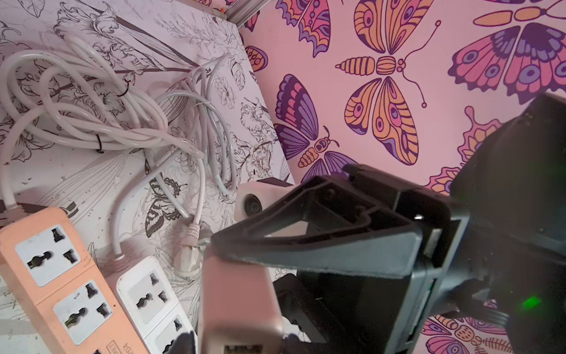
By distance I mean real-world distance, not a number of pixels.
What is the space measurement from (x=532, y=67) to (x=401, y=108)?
172 millimetres

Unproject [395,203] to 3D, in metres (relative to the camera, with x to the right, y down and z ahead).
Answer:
(0.052, 0.012, 0.142)

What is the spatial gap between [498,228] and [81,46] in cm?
37.9

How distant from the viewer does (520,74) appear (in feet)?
1.602

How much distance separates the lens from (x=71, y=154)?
0.806ft

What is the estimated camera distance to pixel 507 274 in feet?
0.577

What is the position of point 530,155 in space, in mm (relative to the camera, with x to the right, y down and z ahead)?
(120, -9, 159)

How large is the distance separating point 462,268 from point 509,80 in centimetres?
45.7

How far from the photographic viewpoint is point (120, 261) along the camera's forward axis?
0.791 ft

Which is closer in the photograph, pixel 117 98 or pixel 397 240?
pixel 397 240

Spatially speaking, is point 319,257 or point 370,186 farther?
point 370,186

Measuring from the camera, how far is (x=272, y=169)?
0.569 metres

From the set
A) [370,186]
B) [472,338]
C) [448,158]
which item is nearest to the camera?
[370,186]

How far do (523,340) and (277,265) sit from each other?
0.545 feet

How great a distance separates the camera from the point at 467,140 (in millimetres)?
529

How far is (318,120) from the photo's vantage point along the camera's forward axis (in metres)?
0.629

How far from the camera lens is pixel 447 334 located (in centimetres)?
60.6

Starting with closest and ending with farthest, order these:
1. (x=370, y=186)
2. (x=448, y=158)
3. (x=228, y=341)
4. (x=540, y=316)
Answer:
(x=228, y=341) < (x=370, y=186) < (x=540, y=316) < (x=448, y=158)

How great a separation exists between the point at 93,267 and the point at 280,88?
1.753 feet

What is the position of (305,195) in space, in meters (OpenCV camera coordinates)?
(0.010, 0.009, 0.147)

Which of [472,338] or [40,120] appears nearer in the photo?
[40,120]

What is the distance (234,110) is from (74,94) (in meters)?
0.284

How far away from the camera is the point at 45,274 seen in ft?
0.584
